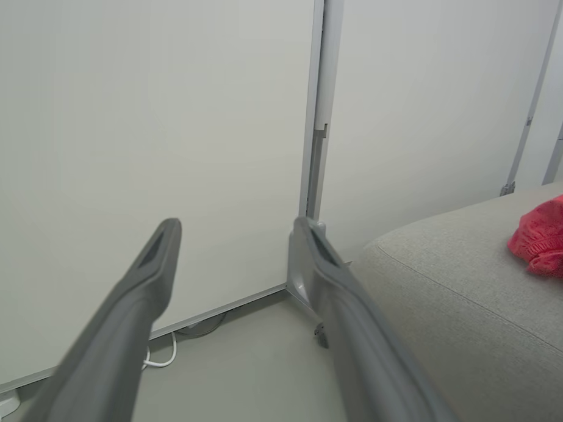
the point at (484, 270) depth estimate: 17.0 inches
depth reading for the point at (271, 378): 25.7 inches
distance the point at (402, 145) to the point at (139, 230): 29.3 inches
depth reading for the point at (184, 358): 26.5 inches
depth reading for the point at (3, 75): 14.0 inches
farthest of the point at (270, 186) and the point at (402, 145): The point at (402, 145)
